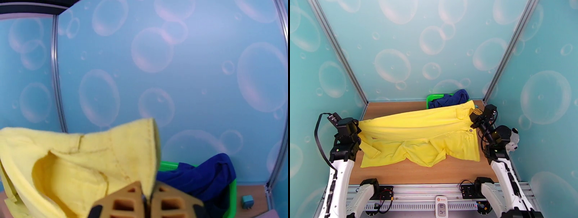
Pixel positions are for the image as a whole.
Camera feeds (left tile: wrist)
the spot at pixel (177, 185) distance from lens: 0.393 m
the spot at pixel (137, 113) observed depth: 0.638 m
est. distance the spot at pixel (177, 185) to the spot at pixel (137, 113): 0.346 m
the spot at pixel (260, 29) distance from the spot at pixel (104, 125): 0.813 m
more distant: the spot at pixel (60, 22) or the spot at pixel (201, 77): The spot at pixel (60, 22)
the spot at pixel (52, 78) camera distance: 0.806 m
